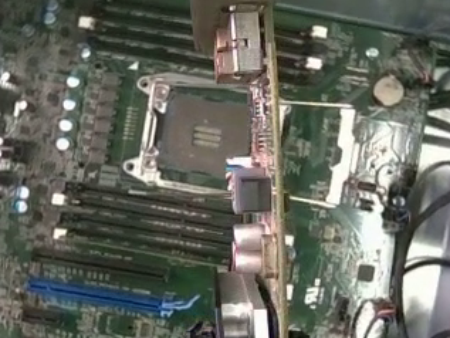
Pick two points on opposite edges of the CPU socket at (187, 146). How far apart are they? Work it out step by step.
Physical span ≈ 7.7 cm
Edge pixels: (180, 191), (200, 76)
Span in pixels = √((200 - 180)² + (191 - 76)²) = 117 px
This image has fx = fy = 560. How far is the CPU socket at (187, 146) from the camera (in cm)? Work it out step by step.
Depth = focal length · physical span / span in pixels = 560 · 7.7 / 117 = 36.9 cm
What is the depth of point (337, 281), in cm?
37.6
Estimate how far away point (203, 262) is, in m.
0.37
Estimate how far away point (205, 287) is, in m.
0.37
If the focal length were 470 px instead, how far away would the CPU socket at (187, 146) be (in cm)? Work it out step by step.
Depth = focal length · physical span / span in pixels = 470 · 7.7 / 117 = 30.9 cm
